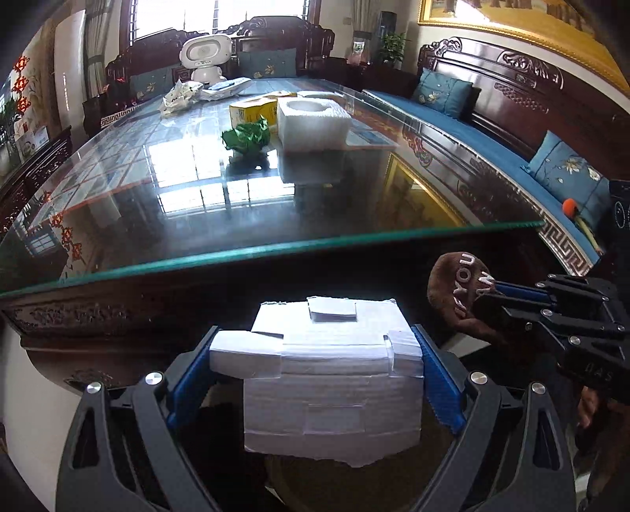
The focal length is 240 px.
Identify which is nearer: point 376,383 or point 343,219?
point 376,383

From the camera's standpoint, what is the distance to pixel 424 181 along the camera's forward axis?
0.863 feet

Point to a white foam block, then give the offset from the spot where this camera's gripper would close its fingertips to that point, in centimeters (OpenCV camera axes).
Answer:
[331,379], offset (0.6, 0.9, -4.6)

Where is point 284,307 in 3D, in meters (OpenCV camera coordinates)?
(-0.016, 0.022, 0.119)

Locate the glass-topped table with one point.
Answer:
(276, 245)

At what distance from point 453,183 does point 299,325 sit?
11.39 inches

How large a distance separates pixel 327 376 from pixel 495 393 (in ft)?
0.205

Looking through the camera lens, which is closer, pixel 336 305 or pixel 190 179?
pixel 336 305

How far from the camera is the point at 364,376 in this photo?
0.279ft

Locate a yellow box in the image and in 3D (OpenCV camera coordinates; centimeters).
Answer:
[252, 111], at (-9.2, -22.2, 29.5)

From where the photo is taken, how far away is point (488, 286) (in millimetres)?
123

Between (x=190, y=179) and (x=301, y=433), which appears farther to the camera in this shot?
(x=190, y=179)

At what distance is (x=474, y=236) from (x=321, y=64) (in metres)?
1.914

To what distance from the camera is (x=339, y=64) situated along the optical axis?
1.349m

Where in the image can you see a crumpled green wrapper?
(249, 136)

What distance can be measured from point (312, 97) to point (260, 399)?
666 millimetres

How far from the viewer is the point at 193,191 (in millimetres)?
207

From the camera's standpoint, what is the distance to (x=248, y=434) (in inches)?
3.04

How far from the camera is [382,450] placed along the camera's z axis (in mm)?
77

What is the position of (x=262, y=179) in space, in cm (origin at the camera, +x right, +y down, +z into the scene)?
(-5.4, -8.4, 22.8)

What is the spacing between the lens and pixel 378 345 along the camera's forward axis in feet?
0.303
